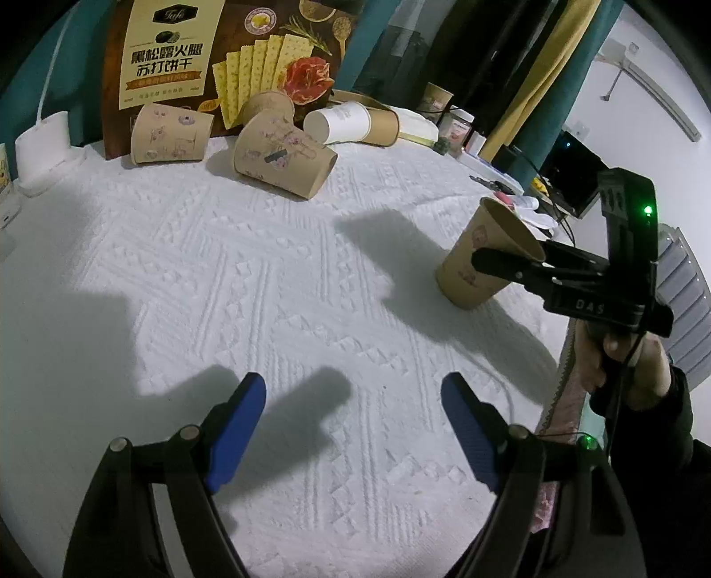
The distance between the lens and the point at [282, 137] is 206 mm.
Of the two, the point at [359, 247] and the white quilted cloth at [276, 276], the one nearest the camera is the white quilted cloth at [276, 276].
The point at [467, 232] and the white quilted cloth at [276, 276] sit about 153 mm from each other.
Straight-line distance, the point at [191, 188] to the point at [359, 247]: 174 mm.
